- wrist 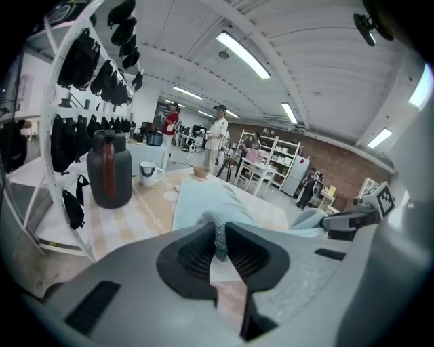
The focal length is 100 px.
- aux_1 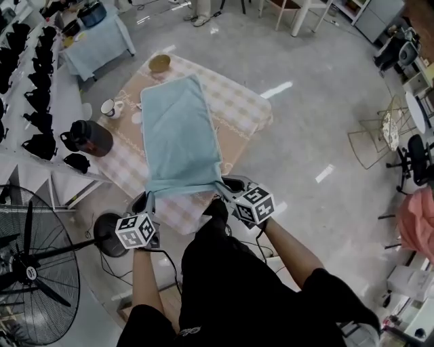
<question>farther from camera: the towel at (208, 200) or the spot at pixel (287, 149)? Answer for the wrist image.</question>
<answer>The spot at pixel (287, 149)</answer>
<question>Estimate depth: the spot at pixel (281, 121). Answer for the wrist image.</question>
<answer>378 cm</answer>
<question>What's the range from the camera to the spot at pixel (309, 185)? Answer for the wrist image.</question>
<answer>272 cm</answer>
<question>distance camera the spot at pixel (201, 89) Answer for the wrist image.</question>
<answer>365 cm</answer>
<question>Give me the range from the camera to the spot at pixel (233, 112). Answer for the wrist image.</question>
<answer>508 cm</answer>
